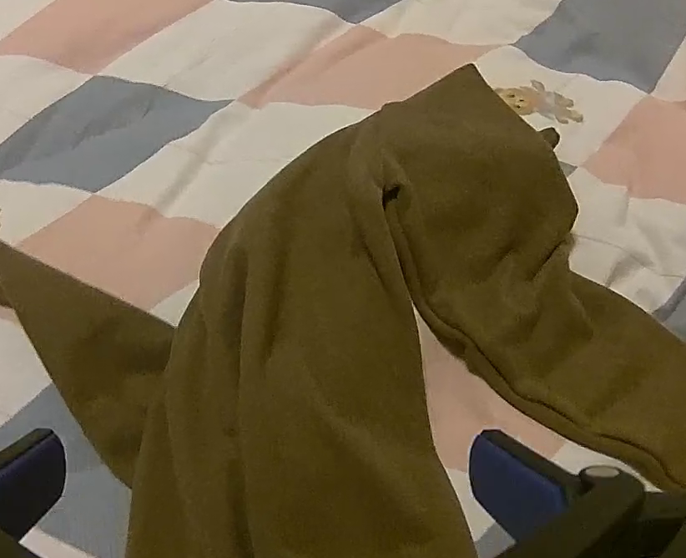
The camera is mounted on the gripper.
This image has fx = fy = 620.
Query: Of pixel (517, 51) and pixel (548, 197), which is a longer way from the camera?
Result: Pixel (517, 51).
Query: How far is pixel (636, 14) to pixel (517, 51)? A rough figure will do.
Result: 14 cm.
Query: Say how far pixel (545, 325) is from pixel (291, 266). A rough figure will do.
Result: 16 cm.
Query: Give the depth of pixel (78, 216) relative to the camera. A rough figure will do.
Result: 44 cm.
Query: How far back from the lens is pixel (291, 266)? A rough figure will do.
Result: 36 cm.
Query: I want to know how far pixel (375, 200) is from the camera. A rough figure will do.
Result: 36 cm.
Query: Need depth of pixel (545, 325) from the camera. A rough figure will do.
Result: 38 cm.
